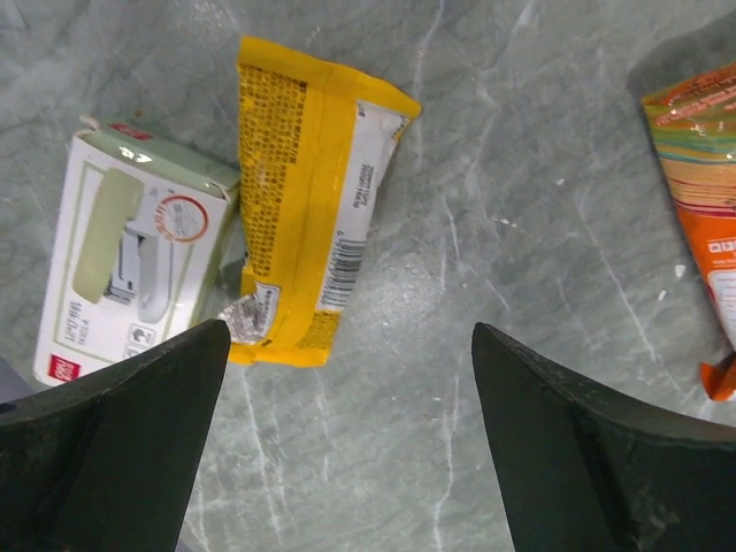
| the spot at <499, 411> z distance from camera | 0.119 m |
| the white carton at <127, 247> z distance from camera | 0.157 m |
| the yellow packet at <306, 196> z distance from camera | 0.160 m |
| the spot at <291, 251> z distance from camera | 0.164 m |
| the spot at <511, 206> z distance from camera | 0.188 m |
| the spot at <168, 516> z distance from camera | 0.107 m |
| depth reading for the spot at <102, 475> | 0.081 m |
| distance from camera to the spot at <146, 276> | 0.163 m |
